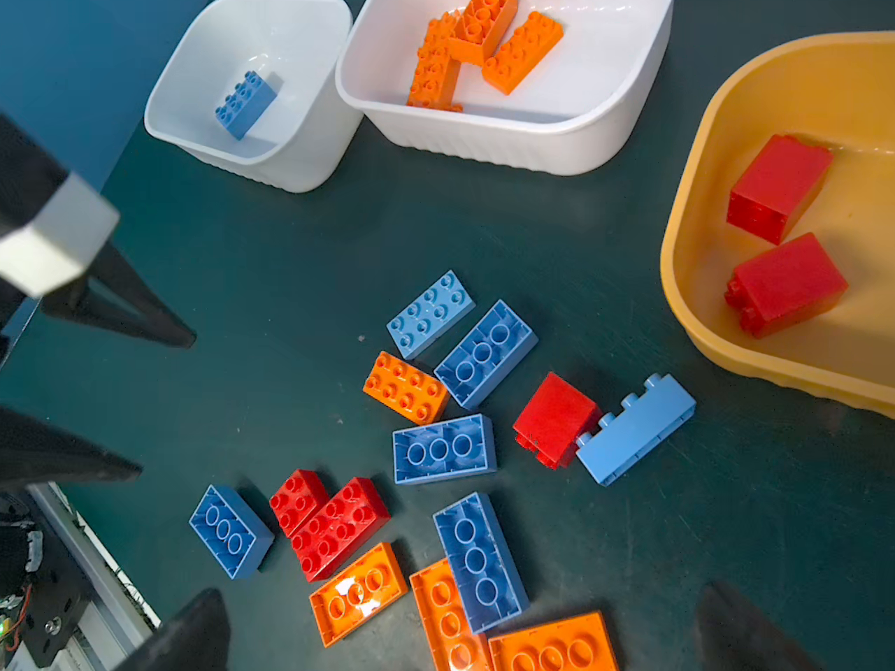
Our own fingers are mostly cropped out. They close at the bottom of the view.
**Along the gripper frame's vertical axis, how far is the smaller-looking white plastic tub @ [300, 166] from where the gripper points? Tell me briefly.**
You'd move 4.4 cm up.

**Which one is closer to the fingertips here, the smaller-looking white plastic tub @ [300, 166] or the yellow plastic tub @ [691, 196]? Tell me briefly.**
closer: the yellow plastic tub

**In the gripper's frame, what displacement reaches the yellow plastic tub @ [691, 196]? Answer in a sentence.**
Move the gripper 12.7 cm right, 4.9 cm up and 19.5 cm forward.

